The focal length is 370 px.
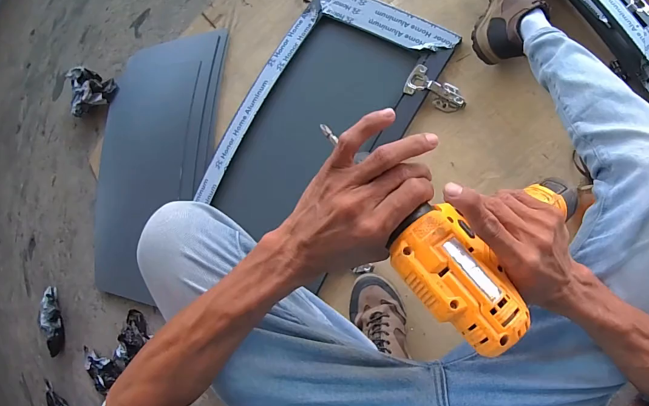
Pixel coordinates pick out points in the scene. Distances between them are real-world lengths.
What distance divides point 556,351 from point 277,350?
0.276m

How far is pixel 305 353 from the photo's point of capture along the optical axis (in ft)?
1.094

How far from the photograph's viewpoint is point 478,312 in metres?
0.230

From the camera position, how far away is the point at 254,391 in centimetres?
32.4

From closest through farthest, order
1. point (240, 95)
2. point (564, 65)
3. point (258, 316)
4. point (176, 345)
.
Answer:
point (176, 345)
point (258, 316)
point (564, 65)
point (240, 95)

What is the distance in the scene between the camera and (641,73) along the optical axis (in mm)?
466

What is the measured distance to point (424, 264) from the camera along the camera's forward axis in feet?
0.818

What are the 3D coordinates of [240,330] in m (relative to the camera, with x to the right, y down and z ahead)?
(-0.077, 0.106, 0.304)

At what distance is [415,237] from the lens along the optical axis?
0.835 ft

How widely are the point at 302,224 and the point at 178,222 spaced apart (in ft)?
0.462

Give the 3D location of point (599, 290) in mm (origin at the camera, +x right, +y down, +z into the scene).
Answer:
(237, 77, 255)

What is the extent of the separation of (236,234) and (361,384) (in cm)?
19.2

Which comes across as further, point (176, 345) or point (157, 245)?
point (157, 245)

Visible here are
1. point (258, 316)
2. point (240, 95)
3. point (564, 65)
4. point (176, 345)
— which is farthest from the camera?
point (240, 95)

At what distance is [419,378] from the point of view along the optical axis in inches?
12.64

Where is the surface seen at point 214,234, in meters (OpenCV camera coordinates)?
(-0.112, 0.030, 0.363)

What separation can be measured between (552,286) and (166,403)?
1.152 ft

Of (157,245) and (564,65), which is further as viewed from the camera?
(564,65)

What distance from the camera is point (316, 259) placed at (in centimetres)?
28.7

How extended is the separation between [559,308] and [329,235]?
0.673 ft

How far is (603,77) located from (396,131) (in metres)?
0.366

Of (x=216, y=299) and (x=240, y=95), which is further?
(x=240, y=95)

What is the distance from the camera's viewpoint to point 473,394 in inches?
11.99
